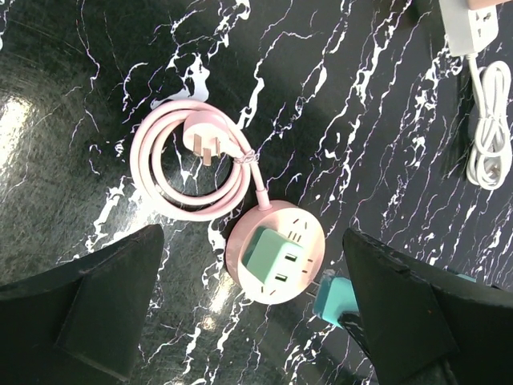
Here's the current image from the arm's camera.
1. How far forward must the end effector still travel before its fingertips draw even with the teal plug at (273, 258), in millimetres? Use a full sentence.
Projected onto the approach axis, the distance from the fingertips to the teal plug at (273, 258) comes to 48 millimetres.
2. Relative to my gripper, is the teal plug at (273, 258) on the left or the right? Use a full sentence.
The teal plug at (273, 258) lies to the gripper's right.
